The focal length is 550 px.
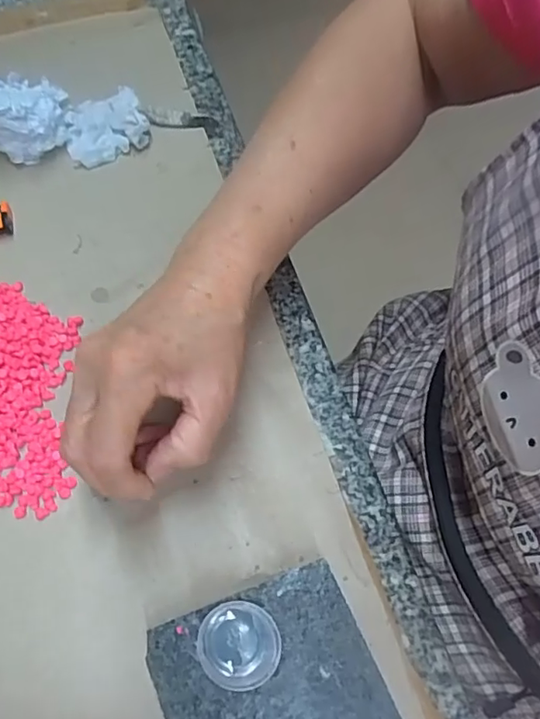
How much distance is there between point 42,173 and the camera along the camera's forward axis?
420 millimetres

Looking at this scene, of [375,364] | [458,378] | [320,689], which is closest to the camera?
[320,689]

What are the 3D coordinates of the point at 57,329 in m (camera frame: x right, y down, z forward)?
(-0.137, -0.018, 0.344)

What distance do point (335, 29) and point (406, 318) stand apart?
0.700ft

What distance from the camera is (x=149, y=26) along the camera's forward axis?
53.5cm

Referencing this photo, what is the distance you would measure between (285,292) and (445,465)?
15.0cm

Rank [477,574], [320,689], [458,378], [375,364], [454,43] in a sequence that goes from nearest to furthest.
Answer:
[320,689] < [458,378] < [477,574] < [454,43] < [375,364]

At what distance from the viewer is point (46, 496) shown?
0.286m

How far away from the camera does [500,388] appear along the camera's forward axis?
233 millimetres

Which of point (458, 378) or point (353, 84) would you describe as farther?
point (353, 84)

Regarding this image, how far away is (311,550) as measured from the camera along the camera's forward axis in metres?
0.283

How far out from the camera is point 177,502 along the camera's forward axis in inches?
11.38

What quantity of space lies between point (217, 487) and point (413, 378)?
0.576 ft

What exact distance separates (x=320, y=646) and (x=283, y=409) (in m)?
0.134

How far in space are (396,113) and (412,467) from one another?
206 mm

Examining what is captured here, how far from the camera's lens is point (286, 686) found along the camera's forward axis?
0.762 ft

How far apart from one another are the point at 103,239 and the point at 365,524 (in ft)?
0.849

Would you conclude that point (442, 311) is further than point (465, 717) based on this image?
Yes

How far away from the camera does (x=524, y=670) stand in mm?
283

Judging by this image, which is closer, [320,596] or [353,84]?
[320,596]

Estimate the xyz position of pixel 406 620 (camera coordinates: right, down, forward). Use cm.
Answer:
(6.9, 13.4, 27.5)

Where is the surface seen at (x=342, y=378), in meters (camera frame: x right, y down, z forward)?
(0.056, 0.018, 0.449)

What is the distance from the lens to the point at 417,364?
1.352 ft
